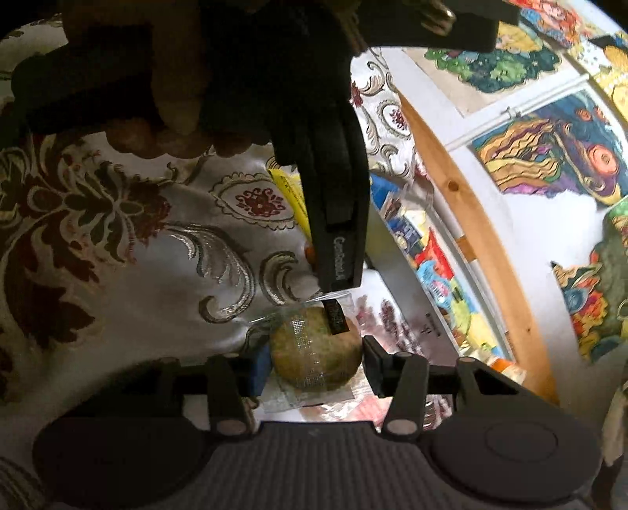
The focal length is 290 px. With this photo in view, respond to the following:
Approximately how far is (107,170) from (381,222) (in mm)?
233

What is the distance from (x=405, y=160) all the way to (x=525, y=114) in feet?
1.163

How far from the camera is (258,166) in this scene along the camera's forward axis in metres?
0.239

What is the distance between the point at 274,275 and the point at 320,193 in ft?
0.360

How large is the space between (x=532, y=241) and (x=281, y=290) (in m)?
0.515

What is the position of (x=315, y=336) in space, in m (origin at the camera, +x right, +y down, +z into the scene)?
(-0.001, 0.029, 0.131)

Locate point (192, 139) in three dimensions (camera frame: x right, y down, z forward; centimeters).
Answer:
(-5.0, -5.4, 10.1)

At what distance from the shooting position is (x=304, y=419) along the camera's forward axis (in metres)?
0.154

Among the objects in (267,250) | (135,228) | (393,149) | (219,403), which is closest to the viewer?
(219,403)

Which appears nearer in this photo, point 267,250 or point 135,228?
point 135,228

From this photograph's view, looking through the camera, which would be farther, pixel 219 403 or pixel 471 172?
pixel 471 172

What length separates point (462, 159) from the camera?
0.510m

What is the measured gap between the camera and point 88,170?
0.120m

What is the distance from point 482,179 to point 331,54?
1.818ft

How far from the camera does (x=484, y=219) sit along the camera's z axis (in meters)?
0.435

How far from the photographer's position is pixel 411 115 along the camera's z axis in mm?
490

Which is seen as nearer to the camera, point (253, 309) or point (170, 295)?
point (170, 295)

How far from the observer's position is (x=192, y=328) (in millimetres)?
144

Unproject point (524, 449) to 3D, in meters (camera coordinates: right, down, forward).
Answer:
(0.042, 0.036, 0.039)

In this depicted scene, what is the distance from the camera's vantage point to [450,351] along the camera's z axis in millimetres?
236

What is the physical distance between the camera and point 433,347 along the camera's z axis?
0.247 meters

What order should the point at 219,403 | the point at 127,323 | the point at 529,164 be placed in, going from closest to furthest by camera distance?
1. the point at 219,403
2. the point at 127,323
3. the point at 529,164
